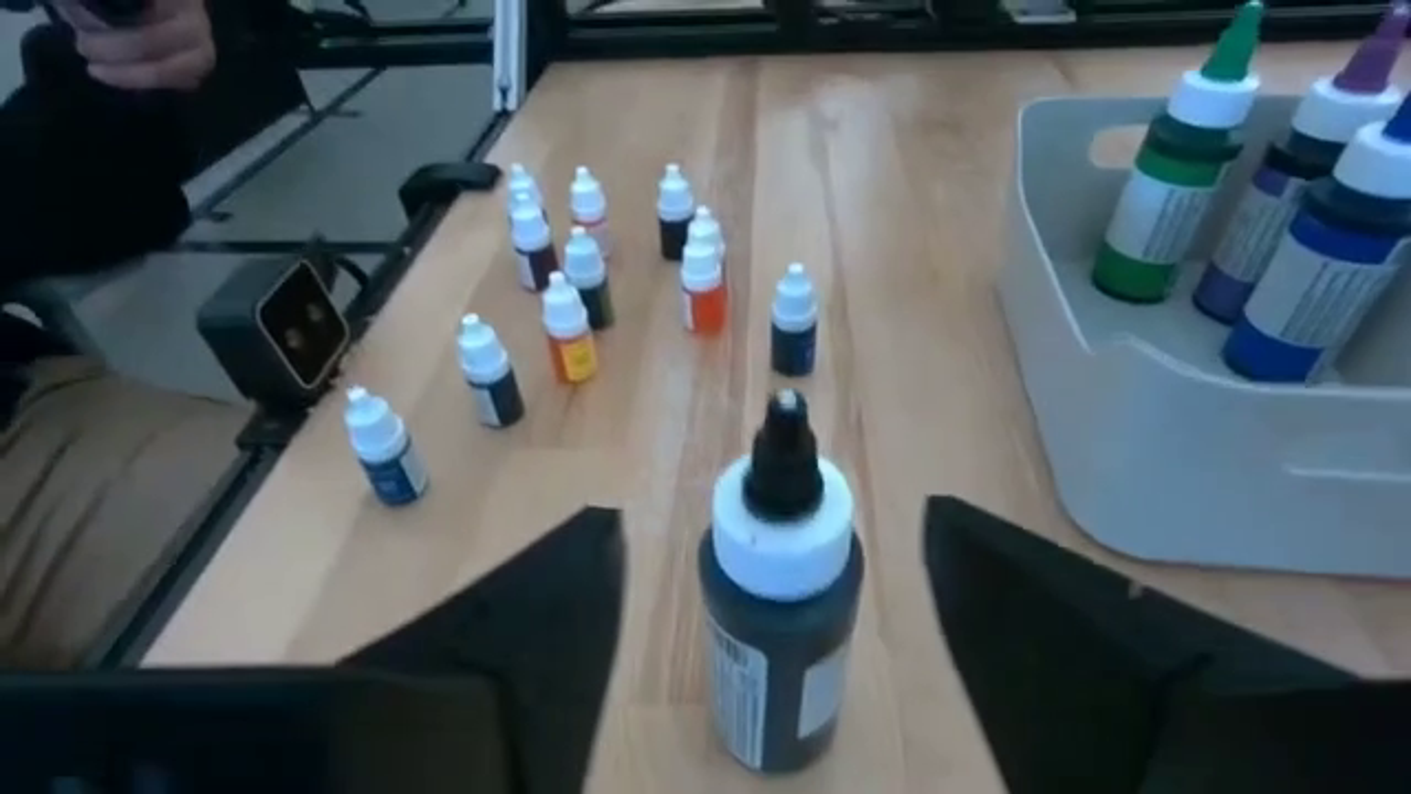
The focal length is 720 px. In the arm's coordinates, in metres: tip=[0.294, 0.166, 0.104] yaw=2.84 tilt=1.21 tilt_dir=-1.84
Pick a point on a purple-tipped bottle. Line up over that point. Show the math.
Purple-tipped bottle: pixel (1350, 100)
Where the gripper would land: (784, 673)
Offset right in the picture ≈ 0.212 m
Offset up in the picture ≈ 0.185 m
Picture right, in the arm's axes = (cos(yaw), sin(yaw)) = (cos(2.84), sin(2.84)) = (-0.955, 0.297)
Picture up, in the arm's axes = (-sin(yaw), cos(yaw)) = (-0.297, -0.955)
Move = offset right × picture right + offset up × picture up = 0.212 × (-0.955, 0.297) + 0.185 × (-0.297, -0.955) = (-0.257, -0.114) m
Goal = tip + move = (0.294, 0.166) + (-0.257, -0.114) = (0.037, 0.052) m
Distance to move = √((-0.257)² + (-0.114)²) = 0.281 m
Already lined up (within 0.02 m)? 0.281 ≥ 0.02, so no
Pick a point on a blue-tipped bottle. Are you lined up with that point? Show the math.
Blue-tipped bottle: pixel (1339, 254)
Where the gripper would land: (784, 673)
Offset right in the picture ≈ 0.200 m
Offset up in the picture ≈ 0.144 m
Picture right, in the arm's axes = (cos(yaw), sin(yaw)) = (cos(2.84), sin(2.84)) = (-0.955, 0.297)
Picture up, in the arm's axes = (-sin(yaw), cos(yaw)) = (-0.297, -0.955)
Move = offset right × picture right + offset up × picture up = 0.200 × (-0.955, 0.297) + 0.144 × (-0.297, -0.955) = (-0.234, -0.078) m
Goal = tip + move = (0.294, 0.166) + (-0.234, -0.078) = (0.060, 0.088) m
Distance to move = √((-0.234)² + (-0.078)²) = 0.247 m
Lined up (within 0.02 m)? 0.247 ≥ 0.02, so no
